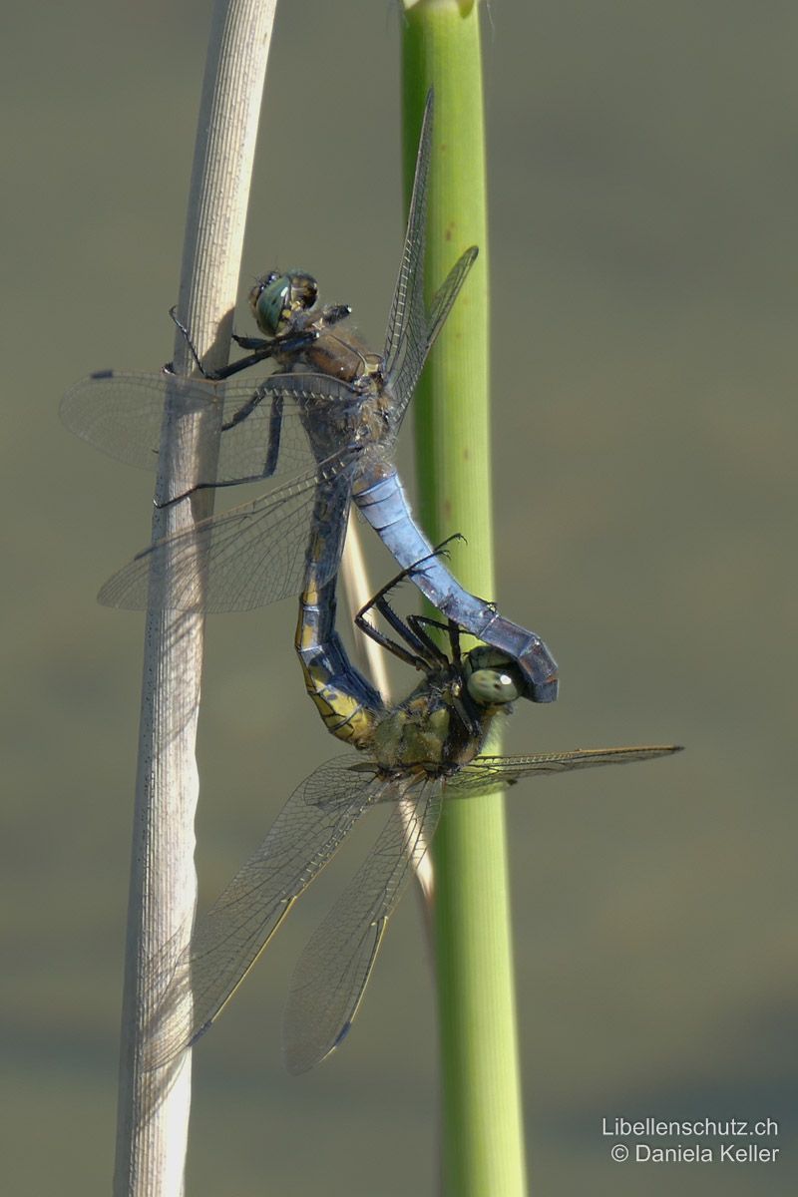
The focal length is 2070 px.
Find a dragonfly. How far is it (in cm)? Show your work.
Pixel: (300, 443)
Edge pixels: (300, 587), (430, 94)
Span in pixels = √((430 - 300)² + (587 - 94)²) = 510 px
Physical span ≈ 5.5 cm
Distance from the camera = focal length · physical span / span in pixels = 2070 · 5.5 / 510 = 22.3 cm
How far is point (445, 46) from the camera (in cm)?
18.7
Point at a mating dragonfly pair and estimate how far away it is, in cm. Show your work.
Pixel: (299, 557)
Edge pixels: (335, 1045), (428, 104)
Span in pixels = √((428 - 335)² + (1045 - 104)²) = 946 px
Physical span ≈ 10.3 cm
Distance from the camera = focal length · physical span / span in pixels = 2070 · 10.3 / 946 = 22.5 cm
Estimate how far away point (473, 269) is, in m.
0.194
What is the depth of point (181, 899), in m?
0.194
